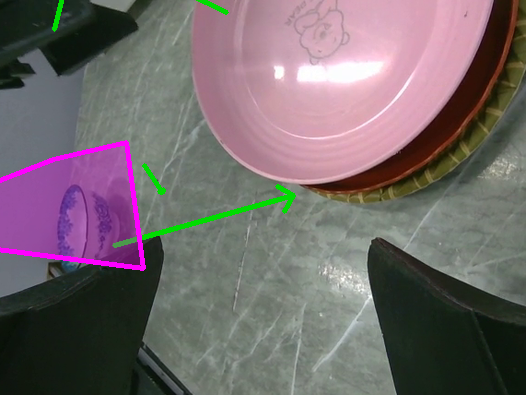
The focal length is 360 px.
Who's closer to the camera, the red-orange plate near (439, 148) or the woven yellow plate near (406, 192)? the red-orange plate
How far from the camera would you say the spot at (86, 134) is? approximately 63.5 cm
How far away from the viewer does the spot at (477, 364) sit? approximately 6.5 cm
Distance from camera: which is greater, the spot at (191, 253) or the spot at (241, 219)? the spot at (191, 253)
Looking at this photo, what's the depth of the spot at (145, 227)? approximately 46.5 cm
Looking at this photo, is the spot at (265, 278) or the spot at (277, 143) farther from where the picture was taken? the spot at (265, 278)
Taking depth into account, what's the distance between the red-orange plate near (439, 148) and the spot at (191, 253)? approximately 28.1 cm
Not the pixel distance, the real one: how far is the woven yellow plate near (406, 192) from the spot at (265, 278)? approximately 15.0 cm
